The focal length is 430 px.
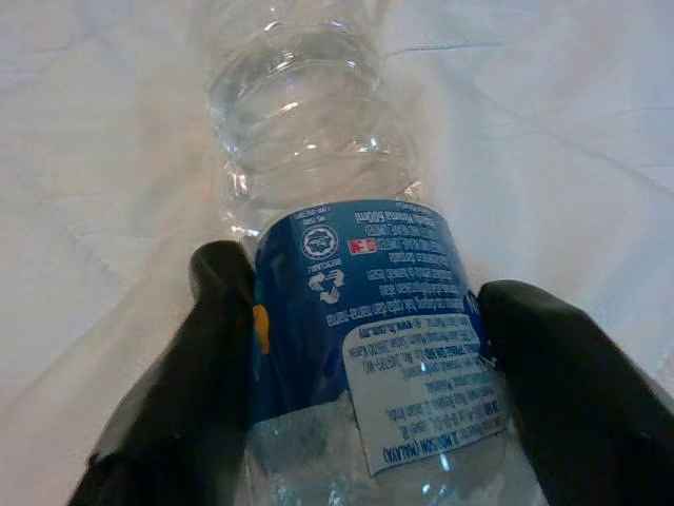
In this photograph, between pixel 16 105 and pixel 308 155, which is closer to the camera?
pixel 308 155

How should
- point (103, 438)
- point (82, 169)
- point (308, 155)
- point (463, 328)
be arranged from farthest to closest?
1. point (82, 169)
2. point (308, 155)
3. point (463, 328)
4. point (103, 438)

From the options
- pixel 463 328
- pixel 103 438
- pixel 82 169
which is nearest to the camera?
pixel 103 438

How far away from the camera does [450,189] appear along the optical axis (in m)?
0.133

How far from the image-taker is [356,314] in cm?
7.7

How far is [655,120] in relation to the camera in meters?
0.143

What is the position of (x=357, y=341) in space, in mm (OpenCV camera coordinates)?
(3, 14, 74)

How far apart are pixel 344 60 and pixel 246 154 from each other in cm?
4.4

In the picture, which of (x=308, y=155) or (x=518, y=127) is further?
(x=518, y=127)

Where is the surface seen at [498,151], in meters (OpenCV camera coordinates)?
(0.051, -0.034, 0.139)

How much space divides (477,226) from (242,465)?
3.55 inches

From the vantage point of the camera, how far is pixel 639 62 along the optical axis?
0.500 ft

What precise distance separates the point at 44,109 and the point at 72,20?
44 mm

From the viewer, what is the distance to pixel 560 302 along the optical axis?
84 mm

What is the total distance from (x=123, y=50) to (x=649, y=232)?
189mm

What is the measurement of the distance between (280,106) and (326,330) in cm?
7.6

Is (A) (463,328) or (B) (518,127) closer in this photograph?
(A) (463,328)

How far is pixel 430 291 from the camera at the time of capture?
0.084m

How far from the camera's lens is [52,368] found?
0.362ft

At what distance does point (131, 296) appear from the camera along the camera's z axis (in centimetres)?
11.9

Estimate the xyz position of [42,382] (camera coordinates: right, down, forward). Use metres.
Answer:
(-0.076, 0.032, 0.109)

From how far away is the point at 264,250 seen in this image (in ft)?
0.299
